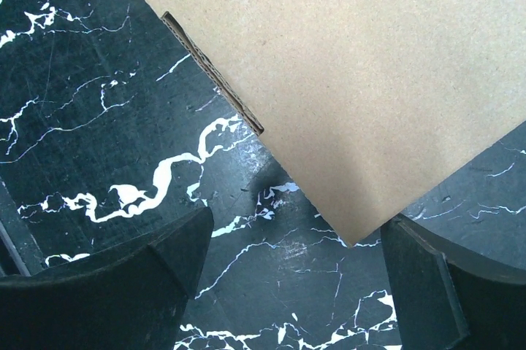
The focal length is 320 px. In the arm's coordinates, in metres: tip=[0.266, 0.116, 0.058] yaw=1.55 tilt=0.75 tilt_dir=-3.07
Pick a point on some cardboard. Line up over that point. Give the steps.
Cardboard: pixel (379, 87)
Spot straight below the gripper: (302, 197)
Offset right in the picture ≈ 0.037 m
Offset up in the picture ≈ 0.056 m
Picture right, in the arm's axes = (cos(yaw), sin(yaw)) = (cos(1.55), sin(1.55)) = (0.021, 1.000)
Picture up, in the arm's axes = (-sin(yaw), cos(yaw)) = (-1.000, 0.021)
Move = offset right × picture right + offset up × picture up = 0.037 × (0.021, 1.000) + 0.056 × (-1.000, 0.021) = (-0.055, 0.038) m
Goal = tip + move = (0.266, 0.116) + (-0.055, 0.038) = (0.211, 0.154) m
Distance to move = √((-0.055)² + 0.038²) = 0.067 m
Lined up before moving (within 0.02 m)? 0.067 ≥ 0.02, so no
